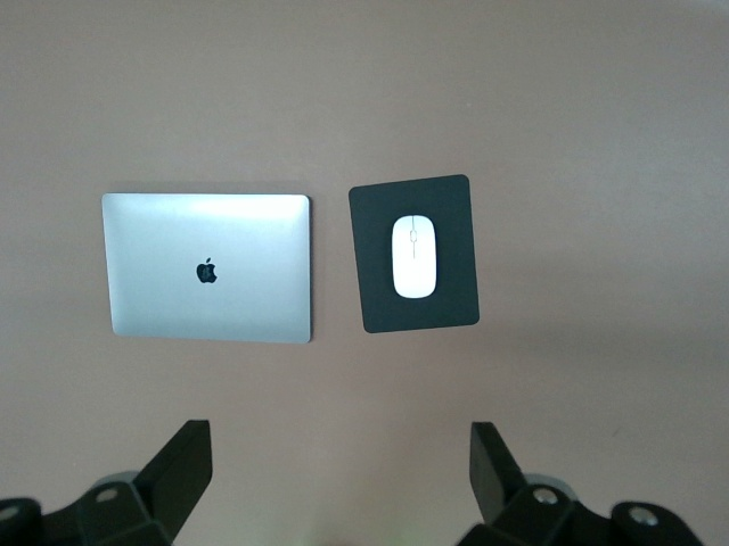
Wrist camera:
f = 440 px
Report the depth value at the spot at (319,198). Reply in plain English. Approximately 61.4 centimeters.
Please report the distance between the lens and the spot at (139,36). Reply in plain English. 60.0 centimeters from the camera.
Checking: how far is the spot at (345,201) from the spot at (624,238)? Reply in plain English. 38.0 centimeters or so.
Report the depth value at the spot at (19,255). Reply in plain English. Close to 66.4 centimeters.
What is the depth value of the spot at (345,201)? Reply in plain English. It's about 61.1 centimeters away.
